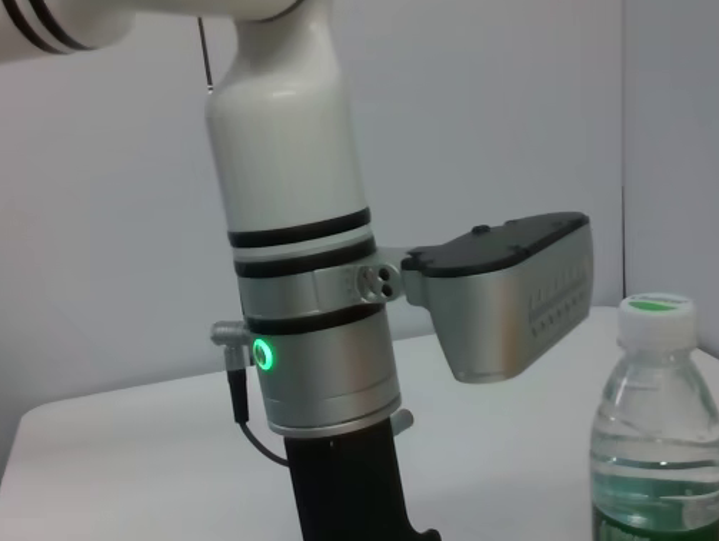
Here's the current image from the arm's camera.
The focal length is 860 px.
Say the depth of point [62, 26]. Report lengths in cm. 31.4 cm
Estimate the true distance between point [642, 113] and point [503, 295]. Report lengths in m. 0.610 m
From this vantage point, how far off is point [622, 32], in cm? 85.0 cm
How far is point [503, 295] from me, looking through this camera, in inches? 11.5 in
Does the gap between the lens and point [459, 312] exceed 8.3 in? yes
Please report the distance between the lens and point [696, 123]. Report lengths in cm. 75.3 cm
